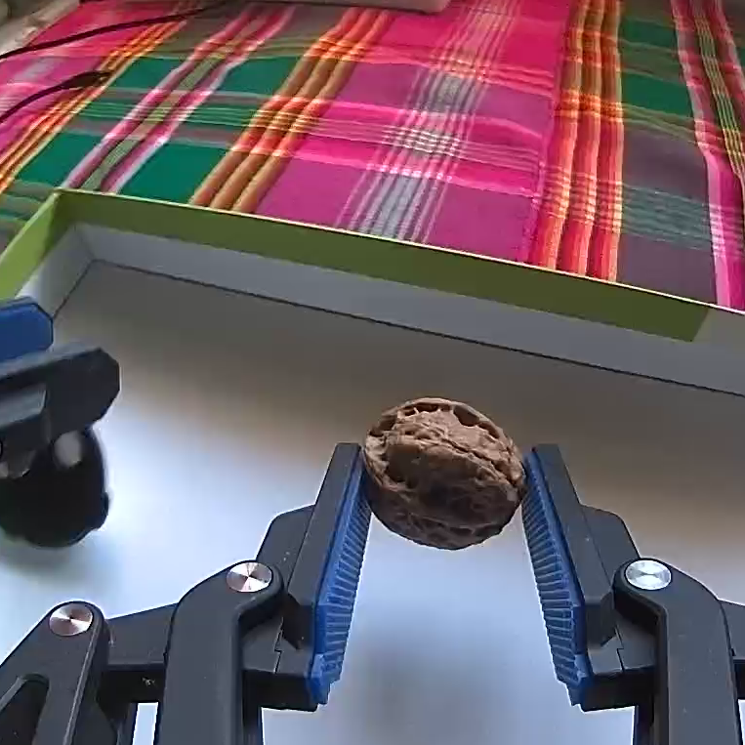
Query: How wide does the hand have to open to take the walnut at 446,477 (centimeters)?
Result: 2.9
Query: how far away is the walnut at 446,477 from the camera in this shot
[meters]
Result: 0.103
